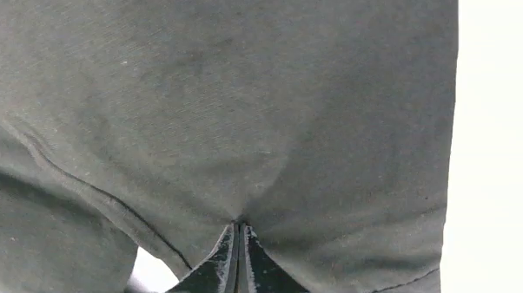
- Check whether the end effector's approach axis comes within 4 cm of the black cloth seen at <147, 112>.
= no
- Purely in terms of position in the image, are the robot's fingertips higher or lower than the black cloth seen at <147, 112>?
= lower
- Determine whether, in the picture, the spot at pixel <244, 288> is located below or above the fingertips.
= below
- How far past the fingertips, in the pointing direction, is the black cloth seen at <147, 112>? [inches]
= 0.4
